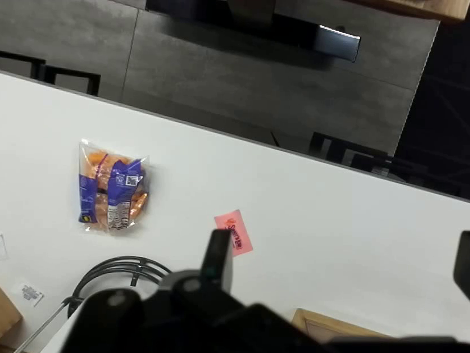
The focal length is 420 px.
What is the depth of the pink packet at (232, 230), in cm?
58.6
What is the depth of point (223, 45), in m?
1.323
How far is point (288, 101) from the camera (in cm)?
134.5
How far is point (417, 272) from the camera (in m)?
0.591
